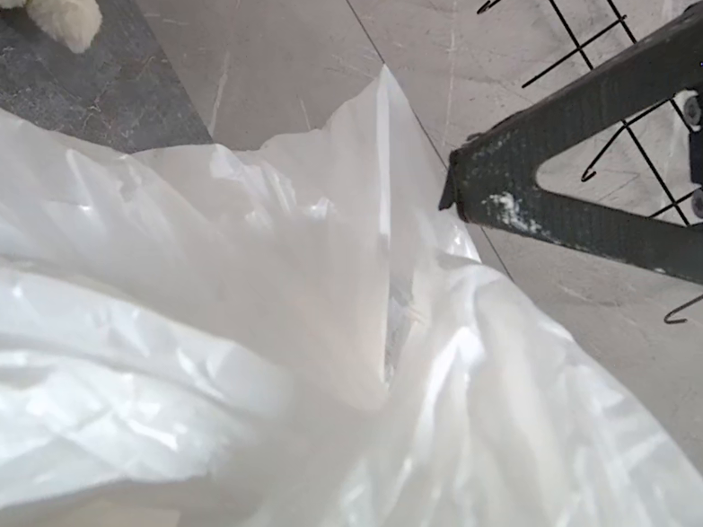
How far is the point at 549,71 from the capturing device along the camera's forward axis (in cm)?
57.6

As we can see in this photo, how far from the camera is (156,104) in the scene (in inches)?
21.47

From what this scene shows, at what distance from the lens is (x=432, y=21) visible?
0.59 m

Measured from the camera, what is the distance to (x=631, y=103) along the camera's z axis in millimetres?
129

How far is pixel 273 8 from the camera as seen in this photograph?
61.7 centimetres

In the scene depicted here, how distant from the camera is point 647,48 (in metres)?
0.13

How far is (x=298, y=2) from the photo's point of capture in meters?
0.61

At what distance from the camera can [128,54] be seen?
54.8 cm

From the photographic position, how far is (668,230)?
5.24 inches
